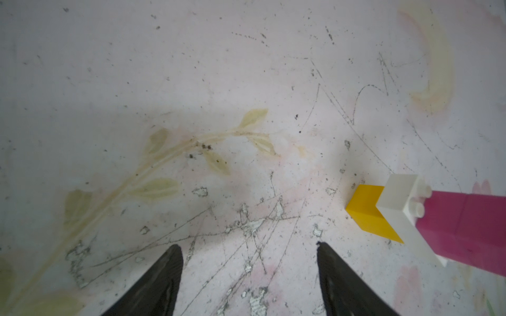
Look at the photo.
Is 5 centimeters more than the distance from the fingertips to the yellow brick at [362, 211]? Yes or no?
no
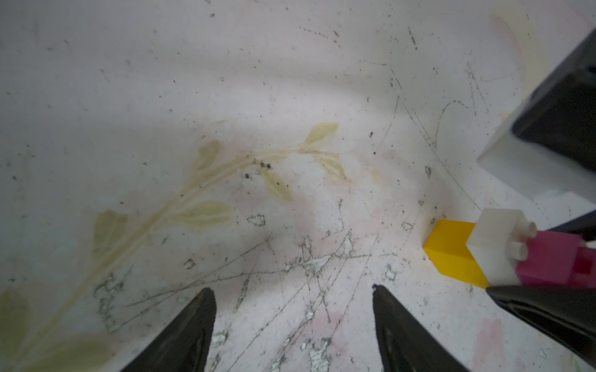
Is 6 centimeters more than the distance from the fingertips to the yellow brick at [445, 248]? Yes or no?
no
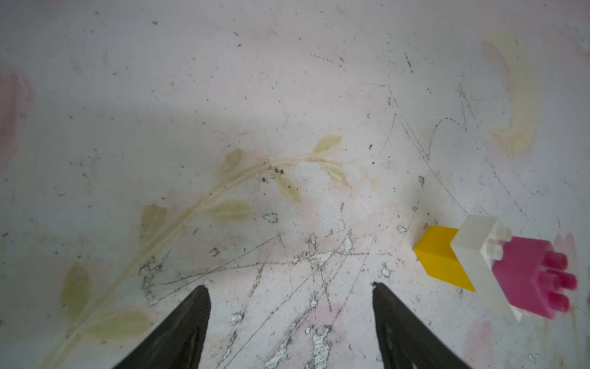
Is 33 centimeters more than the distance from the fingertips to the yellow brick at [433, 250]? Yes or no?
yes
